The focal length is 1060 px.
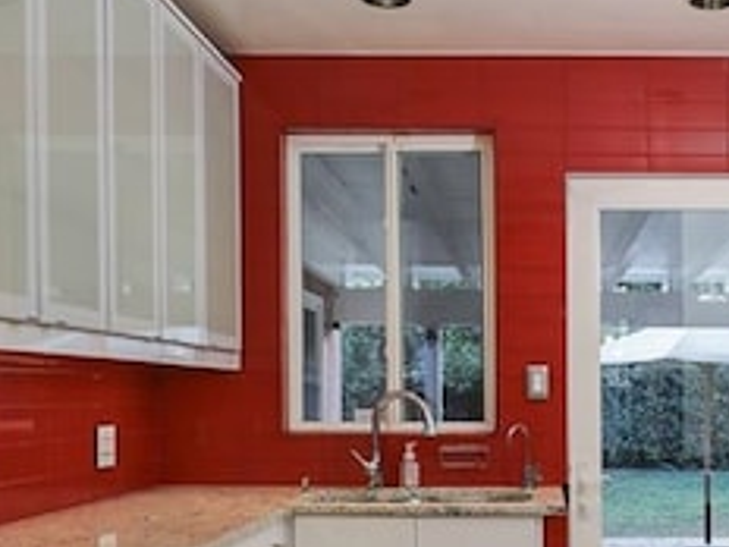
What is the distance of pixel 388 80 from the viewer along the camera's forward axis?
4.11 m

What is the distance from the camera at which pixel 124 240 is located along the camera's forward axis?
2.95m

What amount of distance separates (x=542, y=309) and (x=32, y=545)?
2.09 m

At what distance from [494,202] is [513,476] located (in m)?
1.02

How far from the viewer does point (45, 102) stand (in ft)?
8.32

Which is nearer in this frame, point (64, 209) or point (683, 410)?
point (64, 209)

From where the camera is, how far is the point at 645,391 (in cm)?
387

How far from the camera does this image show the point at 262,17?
12.4ft

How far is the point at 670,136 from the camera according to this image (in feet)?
12.9

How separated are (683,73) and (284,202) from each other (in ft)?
5.14

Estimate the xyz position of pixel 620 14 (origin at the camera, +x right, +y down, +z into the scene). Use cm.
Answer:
(86, -85, 357)

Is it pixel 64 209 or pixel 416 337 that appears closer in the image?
pixel 64 209

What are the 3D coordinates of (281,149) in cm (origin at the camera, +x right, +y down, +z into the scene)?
(-29, -45, 416)

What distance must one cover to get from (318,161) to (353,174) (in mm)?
138

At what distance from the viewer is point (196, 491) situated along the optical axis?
12.5ft

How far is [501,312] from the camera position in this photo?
3937 mm

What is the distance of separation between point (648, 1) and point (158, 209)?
1.66 m

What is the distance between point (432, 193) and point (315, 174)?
0.45 m

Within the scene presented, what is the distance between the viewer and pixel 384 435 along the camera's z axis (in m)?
3.97

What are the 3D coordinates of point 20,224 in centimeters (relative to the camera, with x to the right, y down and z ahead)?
(-70, -9, 236)
